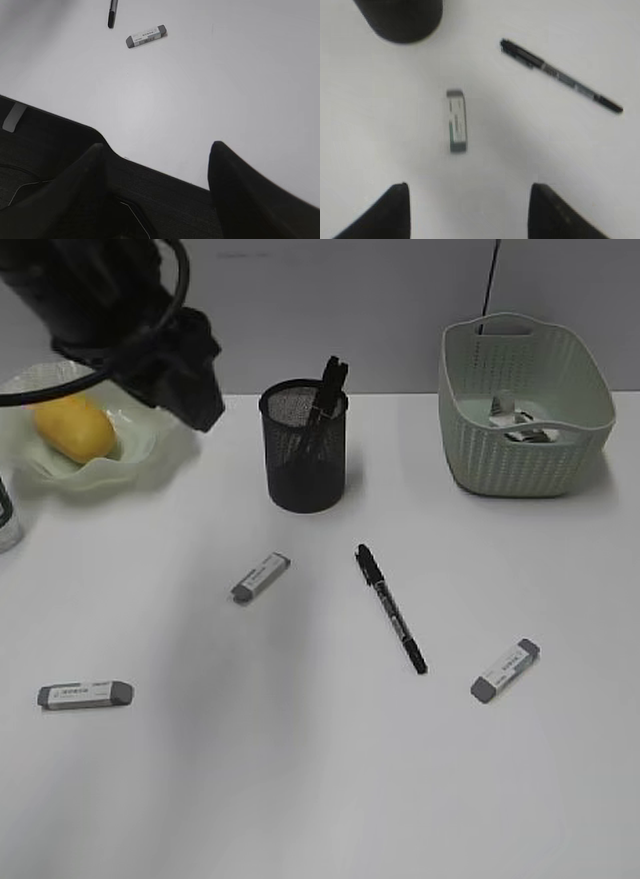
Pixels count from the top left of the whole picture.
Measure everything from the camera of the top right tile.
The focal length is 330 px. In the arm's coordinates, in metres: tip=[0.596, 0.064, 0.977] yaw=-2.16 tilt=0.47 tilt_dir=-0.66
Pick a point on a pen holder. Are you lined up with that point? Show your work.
Pen holder: at (403, 2)
Going straight down, the gripper lands at: (460, 175)
Error right in the picture ≈ -0.052 m
Error up in the picture ≈ 0.152 m
Picture right, in the arm's axes = (cos(yaw), sin(yaw)) = (cos(-2.16), sin(-2.16)) = (-0.556, -0.831)
Picture up, in the arm's axes = (-sin(yaw), cos(yaw)) = (0.831, -0.556)
Move = error right · picture right + error up · picture up = -0.052 · (-0.556, -0.831) + 0.152 · (0.831, -0.556) = (0.155, -0.041) m
Goal = tip + move = (0.596, 0.064) + (0.155, -0.041) = (0.751, 0.023) m
Distance to move = √(0.155² + (-0.041)²) = 0.160 m
Lined up (within 0.02 m)? 0.160 ≥ 0.02, so no
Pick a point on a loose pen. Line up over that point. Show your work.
Loose pen: at (560, 75)
Going straight down, the gripper lands at: (460, 175)
Error right in the picture ≈ 0.098 m
Error up in the picture ≈ 0.099 m
Picture right, in the arm's axes = (cos(yaw), sin(yaw)) = (cos(-2.16), sin(-2.16)) = (-0.556, -0.831)
Picture up, in the arm's axes = (-sin(yaw), cos(yaw)) = (0.831, -0.556)
Move = error right · picture right + error up · picture up = 0.098 · (-0.556, -0.831) + 0.099 · (0.831, -0.556) = (0.028, -0.136) m
Goal = tip + move = (0.596, 0.064) + (0.028, -0.136) = (0.624, -0.072) m
Distance to move = √(0.028² + (-0.136)²) = 0.139 m
Lined up before the move (within 0.02 m)? 0.139 ≥ 0.02, so no
